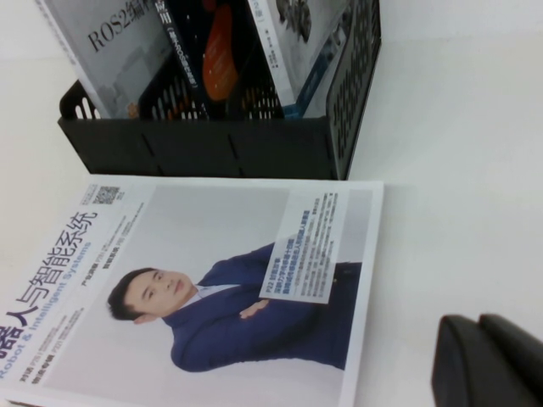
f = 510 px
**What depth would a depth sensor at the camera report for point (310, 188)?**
0.436 m.

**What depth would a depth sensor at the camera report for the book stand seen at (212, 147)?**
0.437 m.

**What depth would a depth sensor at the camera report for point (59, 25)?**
0.437 m.

